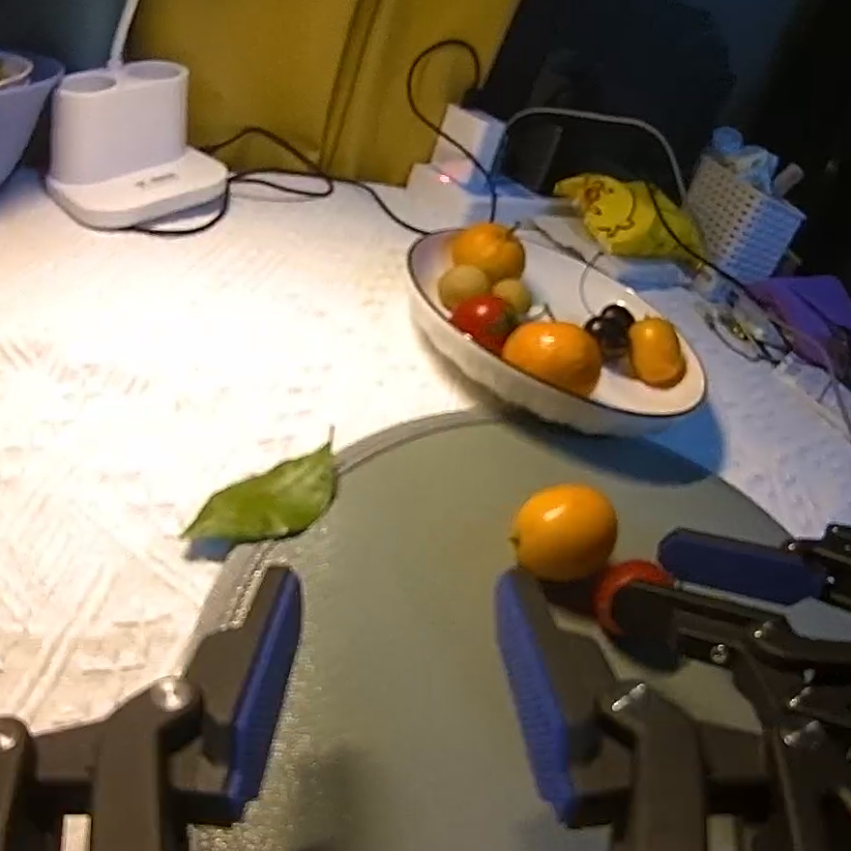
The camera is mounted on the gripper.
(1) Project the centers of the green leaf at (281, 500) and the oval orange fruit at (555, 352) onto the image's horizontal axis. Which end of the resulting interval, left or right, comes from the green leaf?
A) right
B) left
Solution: B
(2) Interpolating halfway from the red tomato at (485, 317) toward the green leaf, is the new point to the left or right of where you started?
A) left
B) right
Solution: A
